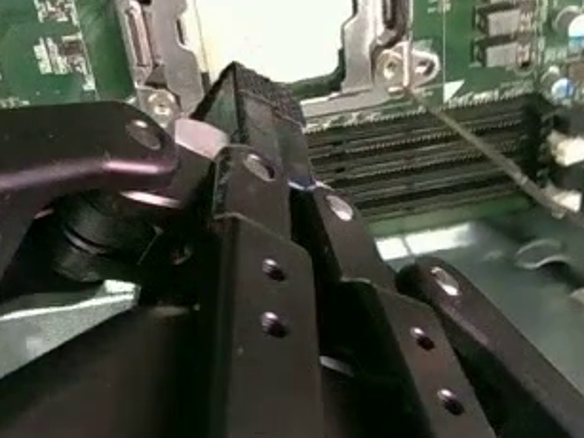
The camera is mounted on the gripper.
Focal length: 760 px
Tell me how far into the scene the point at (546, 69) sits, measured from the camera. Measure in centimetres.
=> Close to 24.8 centimetres.
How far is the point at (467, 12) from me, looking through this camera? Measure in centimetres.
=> Maybe 23.1 centimetres.
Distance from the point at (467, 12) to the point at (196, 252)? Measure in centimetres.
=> Straight line: 15.6 centimetres.
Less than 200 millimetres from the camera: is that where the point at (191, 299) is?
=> Yes
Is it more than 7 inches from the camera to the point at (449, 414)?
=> No
